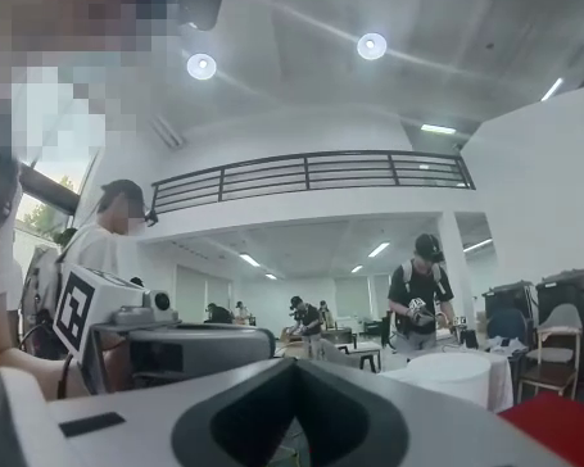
<question>What depth would a depth sensor at the camera report for the point at (x=324, y=117) (m)? Answer in a sentence.</question>
<answer>The point at (x=324, y=117) is at a depth of 3.64 metres.</answer>
<question>nearer the camera? the point at (x=290, y=198) or the point at (x=312, y=131)
Answer in a sentence.</question>
<answer>Between the point at (x=290, y=198) and the point at (x=312, y=131), the one more in the foreground is the point at (x=290, y=198).</answer>
<question>Is the point at (x=258, y=95) or the point at (x=128, y=245) the nearer one? Answer in a sentence.</question>
<answer>Between the point at (x=258, y=95) and the point at (x=128, y=245), the one more in the foreground is the point at (x=128, y=245).</answer>
